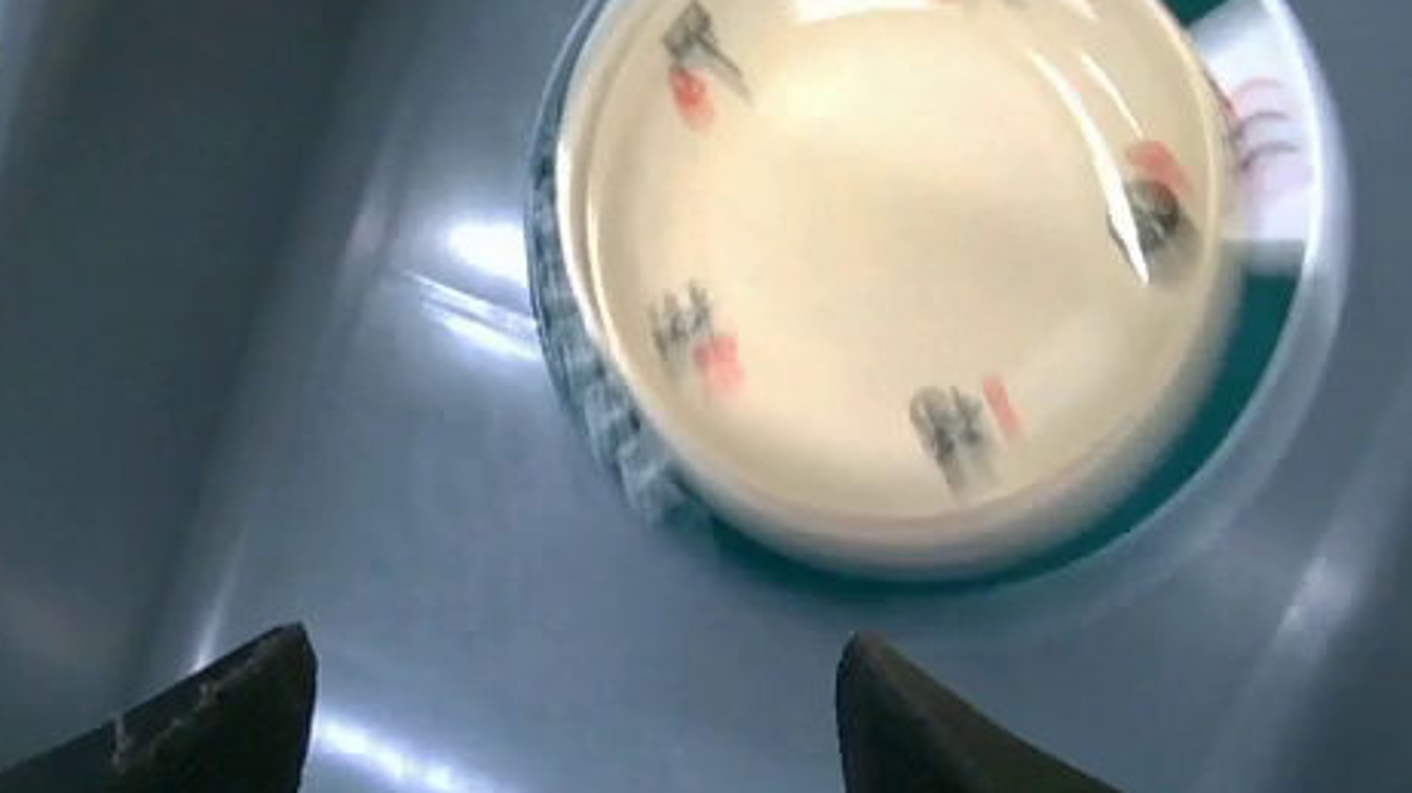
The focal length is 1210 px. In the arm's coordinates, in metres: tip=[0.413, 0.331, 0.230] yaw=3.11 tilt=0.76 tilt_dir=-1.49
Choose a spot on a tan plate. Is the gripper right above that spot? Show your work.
Tan plate: at (911, 200)
Where the gripper would land: (675, 495)
Offset right in the picture ≈ 0.060 m
Offset up in the picture ≈ 0.077 m
Picture right, in the arm's axes = (cos(yaw), sin(yaw)) = (cos(3.11), sin(3.11)) = (-1.000, 0.032)
Picture up, in the arm's axes = (-sin(yaw), cos(yaw)) = (-0.032, -1.000)
Move = offset right · picture right + offset up · picture up = 0.060 · (-1.000, 0.032) + 0.077 · (-0.032, -1.000) = (-0.062, -0.075) m
Target = tip + move = (0.413, 0.331) + (-0.062, -0.075) = (0.351, 0.256) m
Distance to move = √((-0.062)² + (-0.075)²) = 0.097 m
Lined up (within 0.02 m)? 0.097 ≥ 0.02, so no
